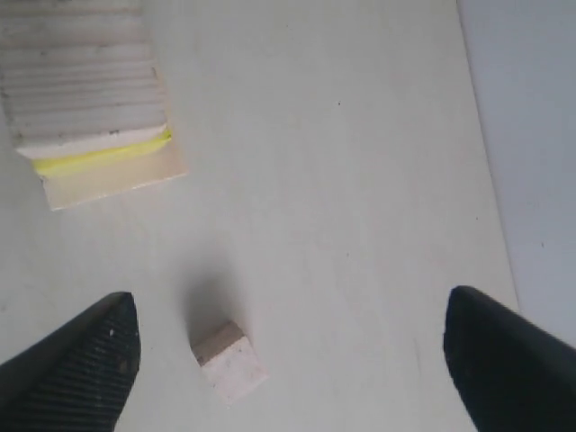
[request] From the camera, how far is the small cube, in meters?
[reply] The camera is 0.331m from the small cube.
[request] Does the small cube have a width larger than 0.023m? Answer yes or no.
[reply] Yes.
